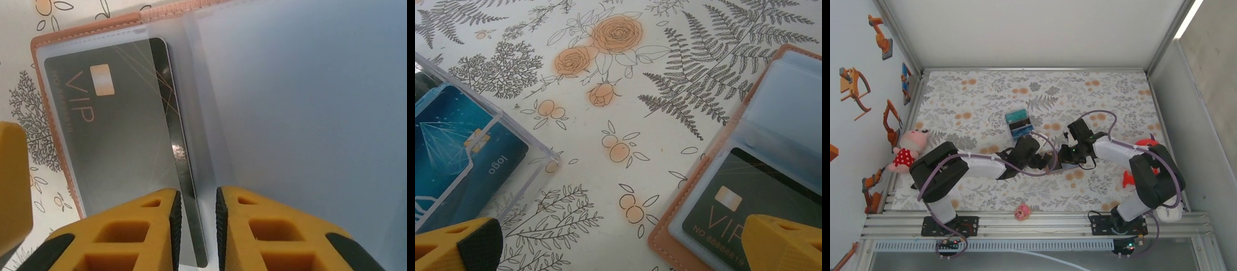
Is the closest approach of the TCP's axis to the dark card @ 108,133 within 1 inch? no
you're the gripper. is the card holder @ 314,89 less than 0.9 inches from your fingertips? no
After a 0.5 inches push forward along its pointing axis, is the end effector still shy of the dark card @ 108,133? yes
